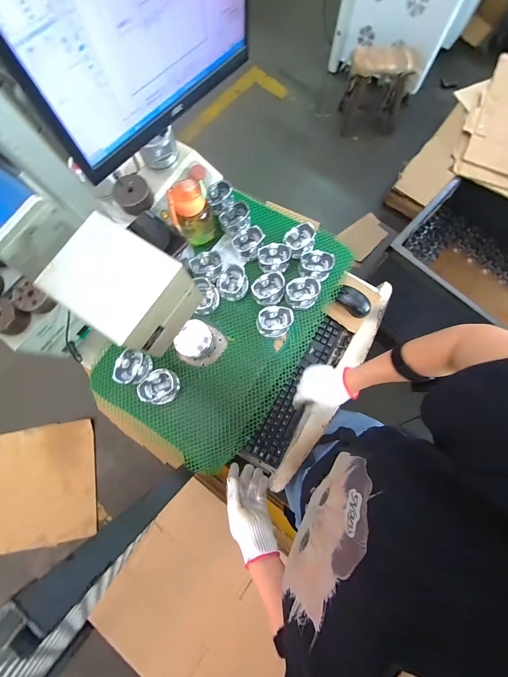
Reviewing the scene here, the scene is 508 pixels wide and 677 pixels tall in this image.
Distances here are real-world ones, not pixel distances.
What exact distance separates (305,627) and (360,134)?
2.247 m

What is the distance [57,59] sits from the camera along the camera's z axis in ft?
1.052

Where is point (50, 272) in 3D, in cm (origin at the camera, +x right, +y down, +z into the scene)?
(-19.9, -6.5, 24.6)

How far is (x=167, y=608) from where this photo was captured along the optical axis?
0.812m

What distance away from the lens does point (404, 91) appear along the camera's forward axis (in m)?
1.459

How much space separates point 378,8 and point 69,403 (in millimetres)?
2731

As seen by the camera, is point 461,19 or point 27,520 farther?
point 461,19

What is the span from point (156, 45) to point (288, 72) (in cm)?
180.0

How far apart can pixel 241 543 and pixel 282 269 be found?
0.589 metres

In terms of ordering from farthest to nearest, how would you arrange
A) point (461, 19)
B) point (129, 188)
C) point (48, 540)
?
point (461, 19)
point (48, 540)
point (129, 188)

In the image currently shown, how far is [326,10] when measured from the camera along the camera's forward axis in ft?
4.884

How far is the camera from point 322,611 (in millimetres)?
211

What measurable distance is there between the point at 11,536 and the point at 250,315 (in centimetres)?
160.3

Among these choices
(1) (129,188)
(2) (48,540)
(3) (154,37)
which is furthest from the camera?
(2) (48,540)

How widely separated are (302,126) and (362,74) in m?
0.440

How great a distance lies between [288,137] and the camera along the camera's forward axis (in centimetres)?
174.8

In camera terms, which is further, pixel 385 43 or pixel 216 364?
pixel 385 43

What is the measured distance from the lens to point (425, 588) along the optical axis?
182 millimetres

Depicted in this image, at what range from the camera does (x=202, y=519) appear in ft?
2.727

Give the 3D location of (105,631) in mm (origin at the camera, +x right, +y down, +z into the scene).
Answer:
(-472, 932, 797)

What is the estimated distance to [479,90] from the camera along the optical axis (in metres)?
0.805

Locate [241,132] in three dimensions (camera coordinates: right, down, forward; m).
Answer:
(-0.085, -1.453, 1.769)

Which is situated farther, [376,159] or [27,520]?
[376,159]
